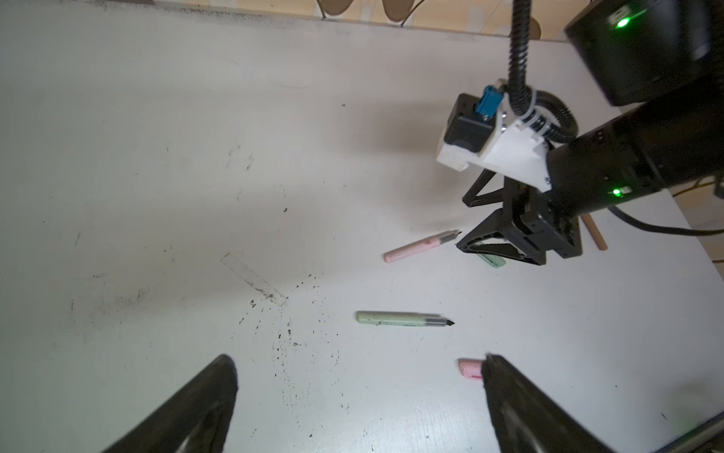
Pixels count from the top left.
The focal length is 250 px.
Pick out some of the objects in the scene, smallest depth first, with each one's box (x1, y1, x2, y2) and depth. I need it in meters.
1. green pen: [356, 311, 455, 327], 0.296 m
2. pink pen cap: [459, 360, 482, 380], 0.300 m
3. pink pen: [383, 230, 461, 263], 0.343 m

